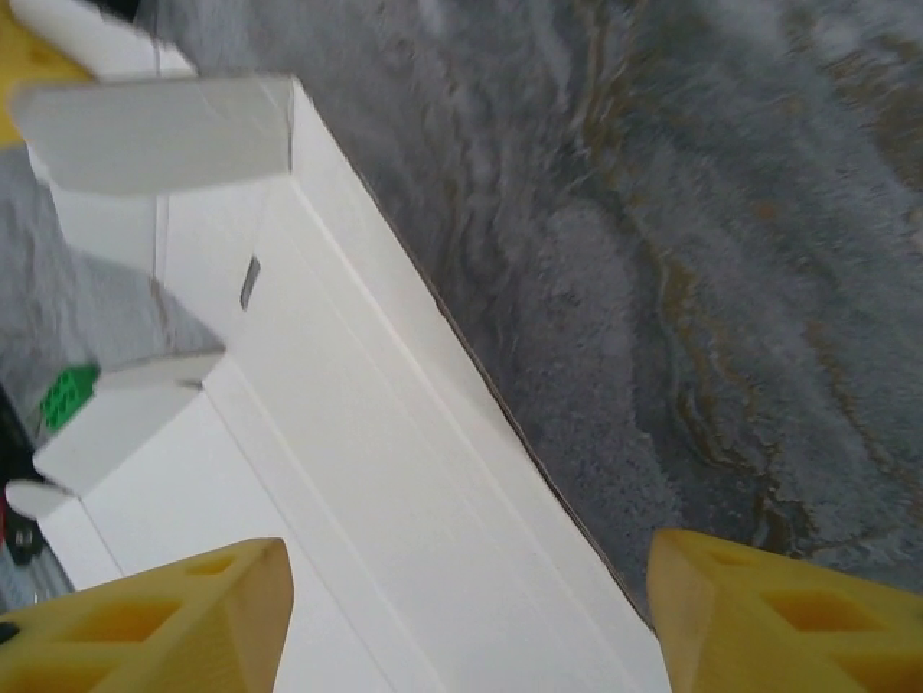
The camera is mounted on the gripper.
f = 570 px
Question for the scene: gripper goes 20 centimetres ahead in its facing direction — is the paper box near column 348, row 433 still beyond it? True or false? false
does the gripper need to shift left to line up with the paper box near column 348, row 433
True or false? true
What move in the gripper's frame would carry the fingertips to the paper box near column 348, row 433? left by 4.3 centimetres, down by 4.7 centimetres and forward by 10.7 centimetres
